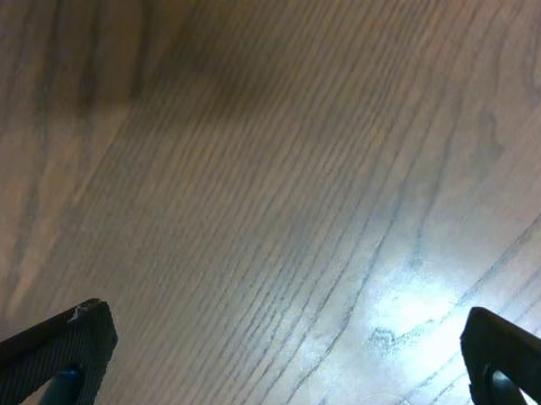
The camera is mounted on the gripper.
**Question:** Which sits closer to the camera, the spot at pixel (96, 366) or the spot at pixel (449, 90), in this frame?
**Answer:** The spot at pixel (96, 366).

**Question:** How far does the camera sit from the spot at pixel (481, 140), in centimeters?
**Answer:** 19.5 centimetres.

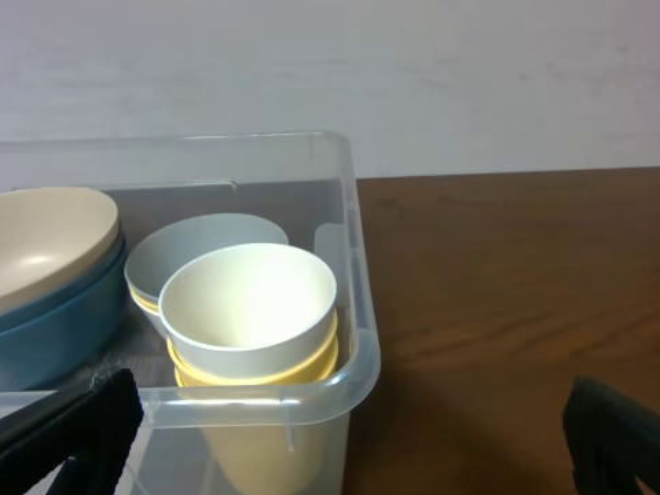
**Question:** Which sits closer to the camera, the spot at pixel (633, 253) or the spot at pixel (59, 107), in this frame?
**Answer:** The spot at pixel (633, 253).

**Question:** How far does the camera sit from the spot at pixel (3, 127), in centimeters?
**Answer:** 56.9 centimetres.

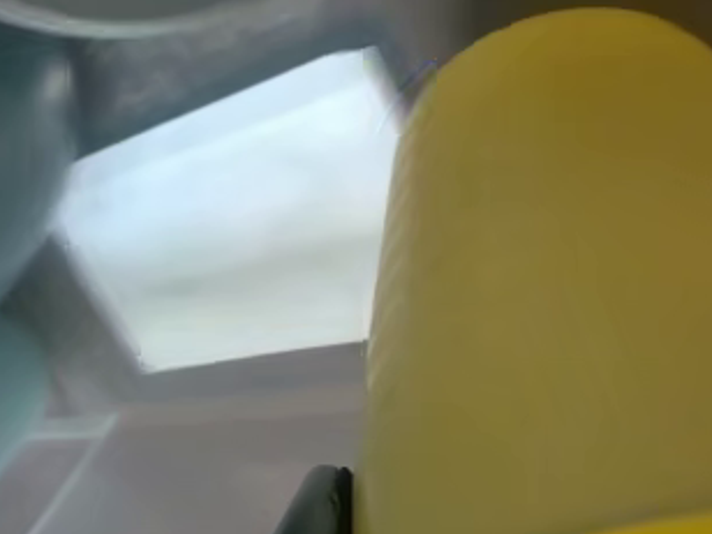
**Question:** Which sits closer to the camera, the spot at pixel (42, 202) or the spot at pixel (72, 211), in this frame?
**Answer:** The spot at pixel (42, 202).

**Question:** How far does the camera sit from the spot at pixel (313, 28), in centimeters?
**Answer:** 15.7 centimetres.

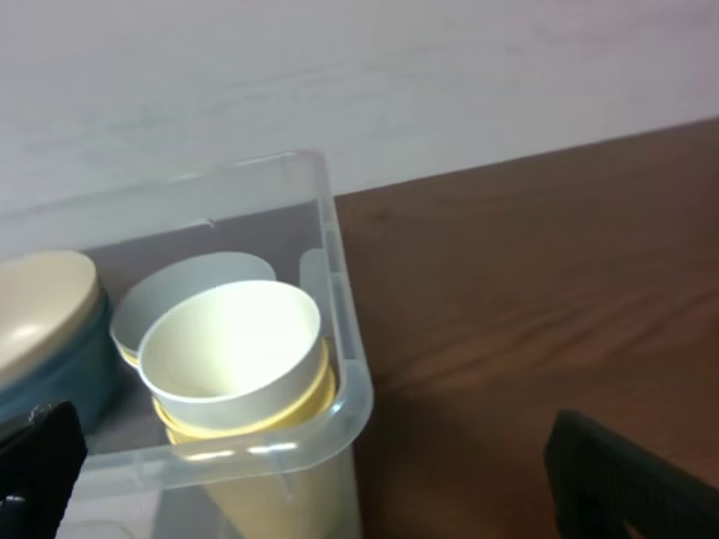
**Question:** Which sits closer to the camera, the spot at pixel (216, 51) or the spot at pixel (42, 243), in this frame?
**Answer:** The spot at pixel (42, 243).

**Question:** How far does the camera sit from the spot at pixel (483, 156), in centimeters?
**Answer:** 61.9 centimetres.

